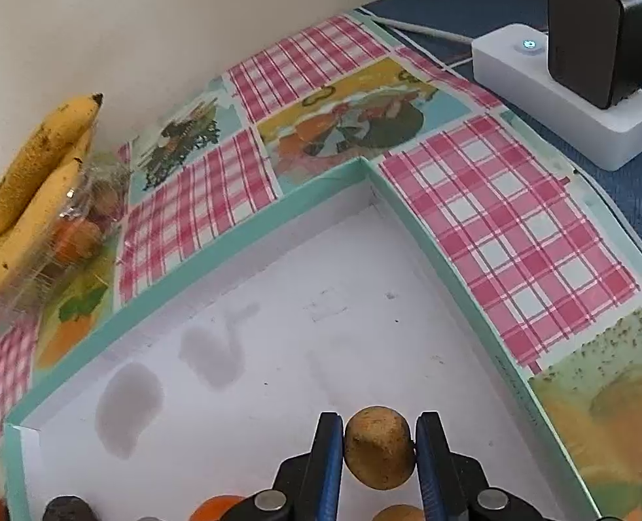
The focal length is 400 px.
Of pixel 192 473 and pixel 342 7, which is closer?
pixel 192 473

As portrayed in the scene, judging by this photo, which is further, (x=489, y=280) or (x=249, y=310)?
(x=249, y=310)

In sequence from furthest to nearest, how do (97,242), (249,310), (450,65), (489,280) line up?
(97,242) → (450,65) → (249,310) → (489,280)

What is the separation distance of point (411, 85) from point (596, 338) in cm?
20.0

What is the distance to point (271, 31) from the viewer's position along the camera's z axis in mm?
365

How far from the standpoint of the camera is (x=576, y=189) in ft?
0.527

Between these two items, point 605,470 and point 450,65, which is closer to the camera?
point 605,470

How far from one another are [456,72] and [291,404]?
0.775ft

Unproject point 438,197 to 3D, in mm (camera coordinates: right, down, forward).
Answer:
(55, -31, 186)

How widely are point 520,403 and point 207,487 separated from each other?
0.455 feet

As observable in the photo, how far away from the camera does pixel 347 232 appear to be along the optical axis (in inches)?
7.57

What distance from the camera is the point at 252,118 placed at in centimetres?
30.5

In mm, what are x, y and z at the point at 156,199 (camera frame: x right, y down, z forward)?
(-131, -51, 299)

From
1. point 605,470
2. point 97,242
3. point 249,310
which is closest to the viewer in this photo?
point 605,470

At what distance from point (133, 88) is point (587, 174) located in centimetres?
40.2

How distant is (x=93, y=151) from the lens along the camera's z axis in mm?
289

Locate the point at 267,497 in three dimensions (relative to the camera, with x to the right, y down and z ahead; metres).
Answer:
(-0.012, 0.047, 0.070)

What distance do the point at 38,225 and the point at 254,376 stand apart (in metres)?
0.231

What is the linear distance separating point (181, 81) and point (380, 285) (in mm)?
330

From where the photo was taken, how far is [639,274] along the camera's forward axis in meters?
0.133

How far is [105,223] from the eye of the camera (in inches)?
11.82

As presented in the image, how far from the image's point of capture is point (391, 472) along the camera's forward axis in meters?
0.103

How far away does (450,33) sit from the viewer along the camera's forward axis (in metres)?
0.259
